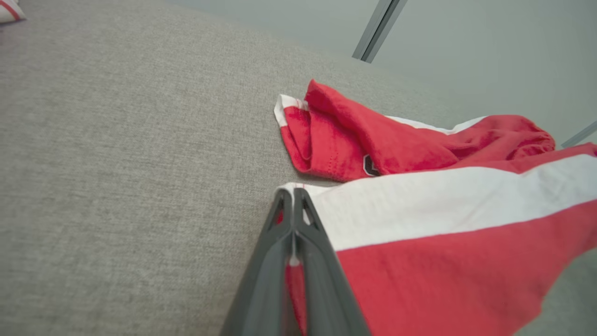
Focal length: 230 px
How far away does point 255,113 sit from the point where this was shot, in centimeters? Estimated at 15.9 centimeters.
Can you tell how far point 358,198 is from the camera, in centimeters? It's 11.8 centimeters away.
Which one is less deep in the scene, point 197,206 or point 475,99? Point 197,206 is in front.
